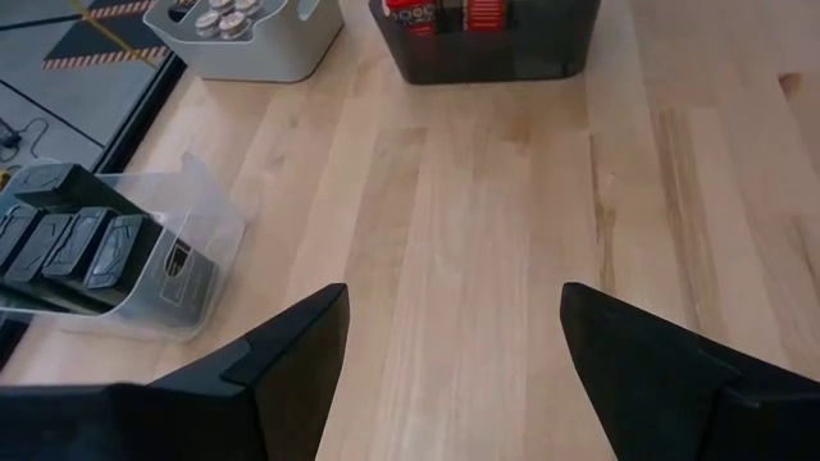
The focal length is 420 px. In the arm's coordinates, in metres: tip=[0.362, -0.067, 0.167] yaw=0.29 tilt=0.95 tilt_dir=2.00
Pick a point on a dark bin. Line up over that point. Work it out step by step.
Dark bin: at (533, 51)
Going straight down, the gripper lands at: (487, 421)
Offset right in the image ≈ 0.072 m
Offset up in the image ≈ 0.285 m
Image right, in the arm's axes = (cos(yaw), sin(yaw)) = (cos(0.29), sin(0.29)) = (0.958, 0.286)
Image up, in the arm's axes = (-sin(yaw), cos(yaw)) = (-0.286, 0.958)
Move = offset right · image right + offset up · image up = 0.072 · (0.958, 0.286) + 0.285 · (-0.286, 0.958) = (-0.013, 0.294) m
Goal = tip + move = (0.362, -0.067) + (-0.013, 0.294) = (0.349, 0.227) m
Distance to move = √((-0.013)² + 0.294²) = 0.294 m
Lined up before the move (within 0.02 m)? 0.294 ≥ 0.02, so no
